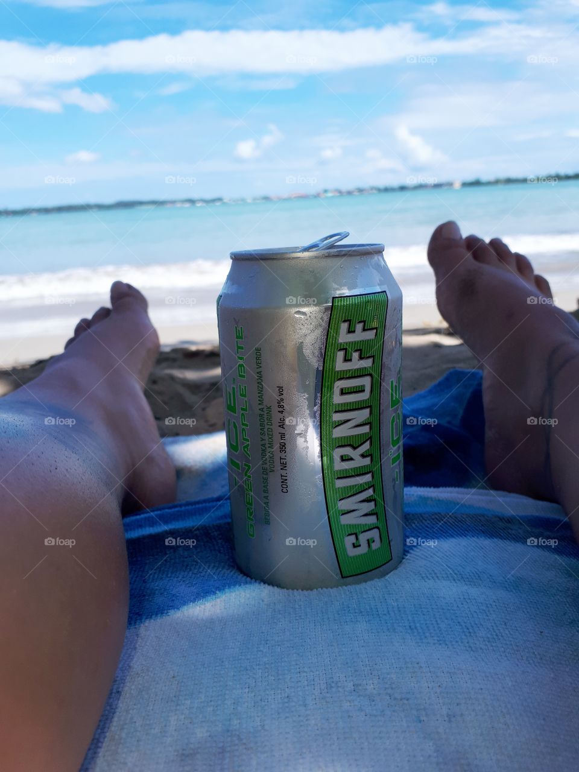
### Depth of pixel (371,389) from the viewer?
(A) 37 cm (B) 63 cm
A

### Depth of the pull tab on can @ (325,242) from the viewer?
(A) 37 cm (B) 25 cm (C) 17 cm (D) 12 cm
A

### Depth of the can of smirnoff ice @ (313,412) from the viewer?
(A) 36 cm (B) 18 cm
A

### Depth of the green label on can @ (355,433) from the viewer?
(A) 18 cm (B) 37 cm
B

### Depth of the can lid from the viewer?
(A) 58 cm (B) 22 cm (C) 35 cm
C

### Depth of pixel (307,287) from the viewer?
(A) 35 cm (B) 10 cm (C) 19 cm (D) 66 cm
A

### camera to pixel (561,645) distance pls
(A) 35 cm (B) 56 cm
A

